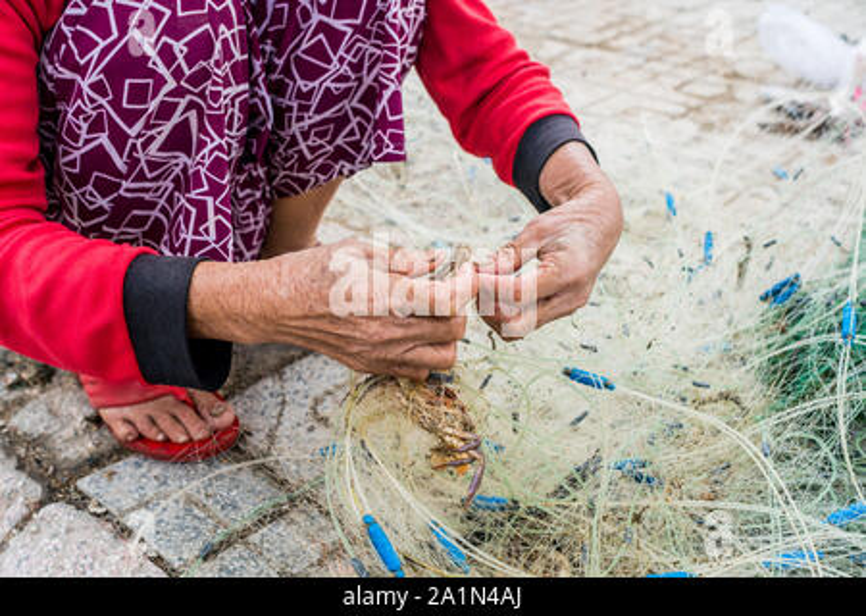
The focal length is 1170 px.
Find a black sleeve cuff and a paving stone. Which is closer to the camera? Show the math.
Black sleeve cuff: pixel (170, 326), depth ≈ 69.3 cm
Paving stone: pixel (141, 482), depth ≈ 85.6 cm
Comparison: 69.3 < 85.6
Answer: black sleeve cuff
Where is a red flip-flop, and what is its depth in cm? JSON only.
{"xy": [158, 447], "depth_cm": 87.3}
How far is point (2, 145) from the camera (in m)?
0.696
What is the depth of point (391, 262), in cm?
69.5
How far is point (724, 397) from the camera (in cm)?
88.8
